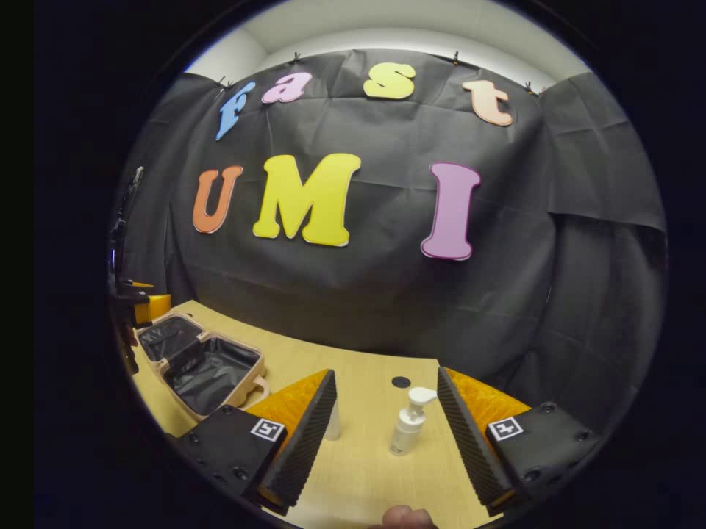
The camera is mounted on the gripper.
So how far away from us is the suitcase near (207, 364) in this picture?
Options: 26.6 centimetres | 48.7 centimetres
48.7 centimetres
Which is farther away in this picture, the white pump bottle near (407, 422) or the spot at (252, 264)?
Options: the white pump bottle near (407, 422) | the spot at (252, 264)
the spot at (252, 264)
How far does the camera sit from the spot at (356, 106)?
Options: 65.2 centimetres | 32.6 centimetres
65.2 centimetres
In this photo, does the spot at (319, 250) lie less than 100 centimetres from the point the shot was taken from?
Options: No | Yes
Yes
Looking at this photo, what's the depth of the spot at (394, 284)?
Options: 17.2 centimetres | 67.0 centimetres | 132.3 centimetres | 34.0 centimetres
67.0 centimetres
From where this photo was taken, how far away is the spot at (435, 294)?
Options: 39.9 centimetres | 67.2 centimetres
67.2 centimetres
